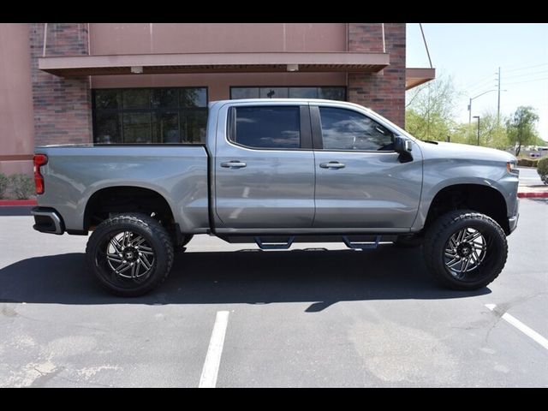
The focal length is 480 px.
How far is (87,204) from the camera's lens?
5172 mm

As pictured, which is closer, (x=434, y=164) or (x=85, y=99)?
(x=434, y=164)

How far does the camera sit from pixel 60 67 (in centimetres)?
1160

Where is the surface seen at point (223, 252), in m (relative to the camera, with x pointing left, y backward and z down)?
(0.75, -7.11, 0.70)

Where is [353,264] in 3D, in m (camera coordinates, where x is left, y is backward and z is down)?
(-1.06, -6.37, 0.79)

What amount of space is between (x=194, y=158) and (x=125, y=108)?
895 centimetres

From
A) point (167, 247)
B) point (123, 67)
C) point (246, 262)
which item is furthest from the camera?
point (123, 67)

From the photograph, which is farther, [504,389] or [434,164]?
[434,164]

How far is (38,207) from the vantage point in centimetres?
521

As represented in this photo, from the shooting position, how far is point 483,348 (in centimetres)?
379

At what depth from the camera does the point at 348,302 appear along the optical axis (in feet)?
16.0

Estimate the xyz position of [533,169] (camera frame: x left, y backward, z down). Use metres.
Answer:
(-20.78, -38.12, -2.92)

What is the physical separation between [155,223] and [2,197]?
9983mm

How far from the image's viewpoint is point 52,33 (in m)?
12.8

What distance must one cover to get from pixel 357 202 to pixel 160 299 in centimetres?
236

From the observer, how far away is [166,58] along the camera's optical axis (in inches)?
444

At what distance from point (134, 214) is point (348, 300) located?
246cm

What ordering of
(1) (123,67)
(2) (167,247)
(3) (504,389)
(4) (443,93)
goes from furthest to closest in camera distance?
(4) (443,93)
(1) (123,67)
(2) (167,247)
(3) (504,389)

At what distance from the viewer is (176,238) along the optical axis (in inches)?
215

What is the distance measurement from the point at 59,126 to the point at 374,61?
8503mm

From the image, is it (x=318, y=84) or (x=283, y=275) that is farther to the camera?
(x=318, y=84)

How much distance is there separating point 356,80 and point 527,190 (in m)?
7.36

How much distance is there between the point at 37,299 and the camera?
5055mm
